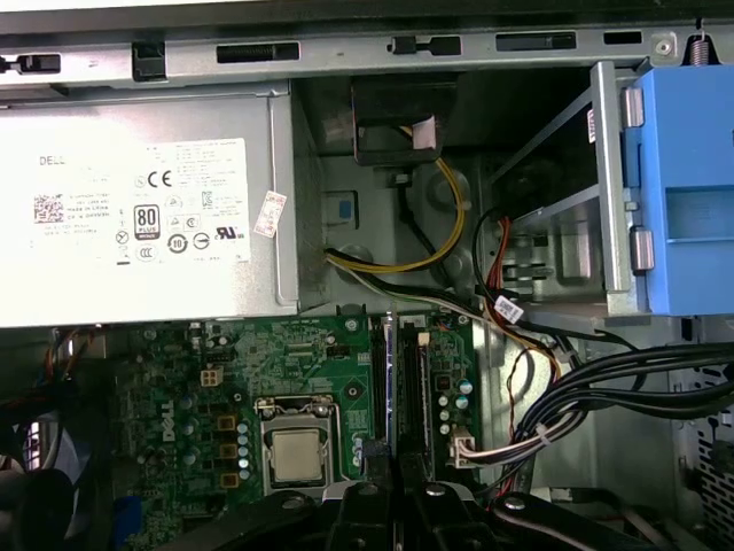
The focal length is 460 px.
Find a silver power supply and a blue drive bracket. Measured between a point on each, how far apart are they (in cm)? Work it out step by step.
Silver power supply: at (138, 206), depth ≈ 15.6 cm
Blue drive bracket: at (688, 196), depth ≈ 14.8 cm
Difference across the image ≈ 18.5 cm
Depth difference = 15.6 − 14.8 = 0.8 cm
Straight-line distance = √(difference across the image² + depth difference²) = √(18.5² + 0.8²) = 18.5 cm
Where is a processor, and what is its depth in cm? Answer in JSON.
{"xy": [297, 455], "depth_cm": 28.8}
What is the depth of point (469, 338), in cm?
29.7
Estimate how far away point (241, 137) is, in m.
0.157
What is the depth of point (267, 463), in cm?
28.8
